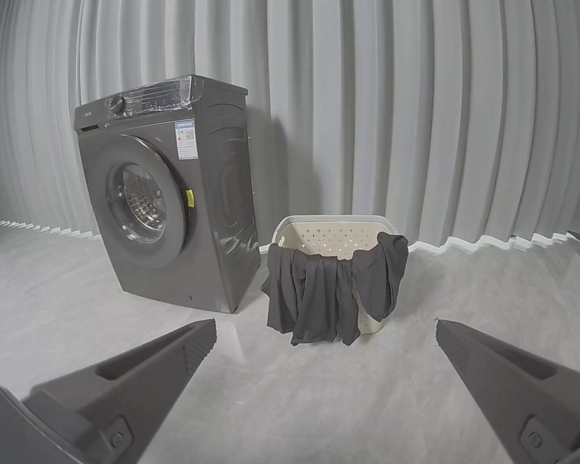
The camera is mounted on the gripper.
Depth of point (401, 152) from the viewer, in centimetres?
103.8
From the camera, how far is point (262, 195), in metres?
1.216
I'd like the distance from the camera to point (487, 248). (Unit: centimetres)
112.4
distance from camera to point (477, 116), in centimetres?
88.9
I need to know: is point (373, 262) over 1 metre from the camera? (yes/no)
no
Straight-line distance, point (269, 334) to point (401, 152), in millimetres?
988
